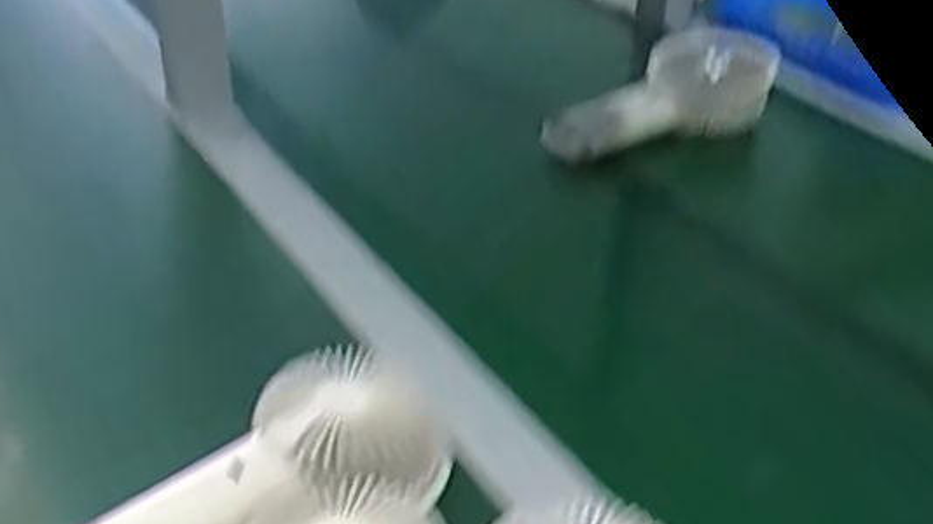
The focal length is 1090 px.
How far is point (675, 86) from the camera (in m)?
0.775
